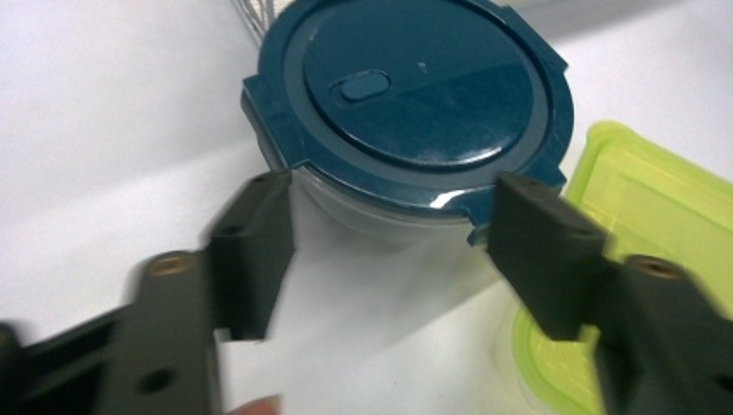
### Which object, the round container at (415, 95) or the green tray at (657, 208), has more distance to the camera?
green tray

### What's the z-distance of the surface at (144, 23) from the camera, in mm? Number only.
257

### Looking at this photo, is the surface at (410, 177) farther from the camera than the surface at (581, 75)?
Nope

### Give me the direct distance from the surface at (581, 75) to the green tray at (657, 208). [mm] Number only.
146

